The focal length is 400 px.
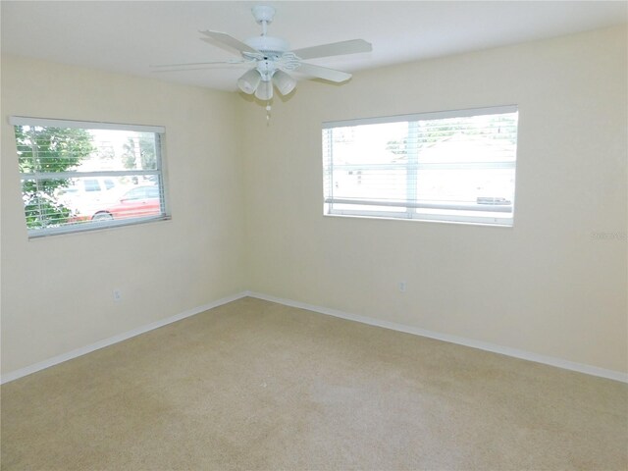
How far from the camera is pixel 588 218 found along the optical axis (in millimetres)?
2889

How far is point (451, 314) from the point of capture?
360 centimetres

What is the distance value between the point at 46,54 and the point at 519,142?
3.58 metres

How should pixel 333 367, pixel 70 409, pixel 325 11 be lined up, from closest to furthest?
pixel 325 11
pixel 70 409
pixel 333 367

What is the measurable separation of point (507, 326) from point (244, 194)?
3145mm

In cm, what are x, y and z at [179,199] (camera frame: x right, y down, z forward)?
(-140, -37, 421)

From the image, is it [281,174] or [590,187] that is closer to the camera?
[590,187]

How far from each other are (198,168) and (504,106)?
300 cm

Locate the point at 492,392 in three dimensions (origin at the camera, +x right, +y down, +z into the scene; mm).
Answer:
(1235, 1092, 2807)

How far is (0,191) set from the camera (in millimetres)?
2963

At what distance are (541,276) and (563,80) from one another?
1430 millimetres

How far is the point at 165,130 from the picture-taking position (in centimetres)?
400

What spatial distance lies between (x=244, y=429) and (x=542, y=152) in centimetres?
282

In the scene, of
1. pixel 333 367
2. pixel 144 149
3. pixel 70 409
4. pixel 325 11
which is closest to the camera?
pixel 325 11

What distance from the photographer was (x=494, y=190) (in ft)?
10.8

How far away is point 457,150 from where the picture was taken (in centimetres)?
342

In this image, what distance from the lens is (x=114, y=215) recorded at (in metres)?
3.77

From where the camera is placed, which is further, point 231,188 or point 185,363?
point 231,188

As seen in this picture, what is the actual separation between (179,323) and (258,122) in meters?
2.35

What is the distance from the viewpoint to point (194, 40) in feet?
9.00

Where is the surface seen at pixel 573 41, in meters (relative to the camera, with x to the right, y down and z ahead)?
(1.79, -1.33, 2.79)

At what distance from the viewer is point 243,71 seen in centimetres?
354

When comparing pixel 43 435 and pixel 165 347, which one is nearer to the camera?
pixel 43 435
